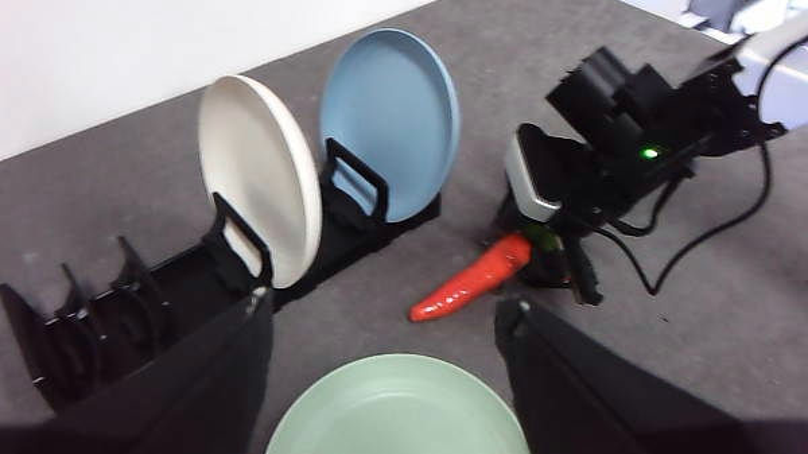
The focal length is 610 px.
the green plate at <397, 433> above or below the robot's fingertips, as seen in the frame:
below
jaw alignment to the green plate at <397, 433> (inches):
right by 0, then down by 11
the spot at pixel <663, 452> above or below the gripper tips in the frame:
below
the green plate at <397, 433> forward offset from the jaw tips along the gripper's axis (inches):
11
